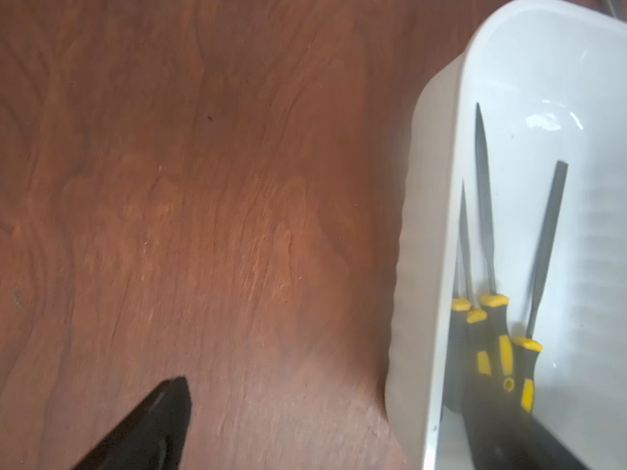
How far off is the white storage box near (x=588, y=93) from the fingertips in each gripper direction? No need to be exact.
right by 18 centimeters / up by 4 centimeters / forward by 18 centimeters

